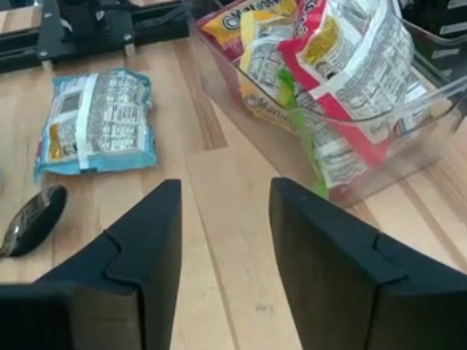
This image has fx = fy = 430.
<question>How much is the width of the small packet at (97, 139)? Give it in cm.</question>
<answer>9.7 centimeters.</answer>
